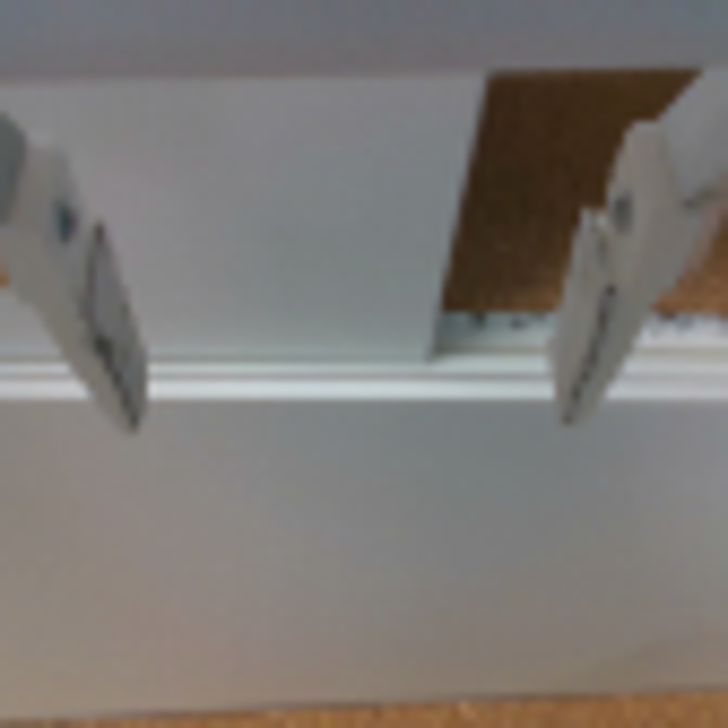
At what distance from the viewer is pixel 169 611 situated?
0.458 meters

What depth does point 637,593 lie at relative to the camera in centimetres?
48.9

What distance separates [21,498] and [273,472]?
0.107 metres

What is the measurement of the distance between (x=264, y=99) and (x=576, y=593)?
311 millimetres

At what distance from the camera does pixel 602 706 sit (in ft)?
1.804

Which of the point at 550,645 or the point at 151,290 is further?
the point at 550,645

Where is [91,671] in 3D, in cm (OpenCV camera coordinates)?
(-14.9, 16.2, 48.6)

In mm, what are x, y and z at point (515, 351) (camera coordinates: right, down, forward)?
(63, -6, 402)

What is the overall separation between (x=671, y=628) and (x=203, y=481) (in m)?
0.285

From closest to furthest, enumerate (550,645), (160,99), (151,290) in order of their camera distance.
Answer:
(160,99), (151,290), (550,645)

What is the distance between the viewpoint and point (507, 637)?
0.505 meters

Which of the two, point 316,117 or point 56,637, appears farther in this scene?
point 56,637

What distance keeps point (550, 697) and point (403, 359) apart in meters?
0.277

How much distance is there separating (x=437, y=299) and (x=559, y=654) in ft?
0.853

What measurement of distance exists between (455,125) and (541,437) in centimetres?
15.0

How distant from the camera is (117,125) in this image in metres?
0.306

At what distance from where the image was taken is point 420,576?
1.512ft

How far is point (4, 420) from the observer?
0.363m

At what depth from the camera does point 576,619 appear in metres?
0.500

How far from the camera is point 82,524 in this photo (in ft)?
1.341

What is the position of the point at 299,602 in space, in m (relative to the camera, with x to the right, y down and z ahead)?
(-0.038, 0.121, 0.465)

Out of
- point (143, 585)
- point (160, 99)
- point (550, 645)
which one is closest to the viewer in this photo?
point (160, 99)
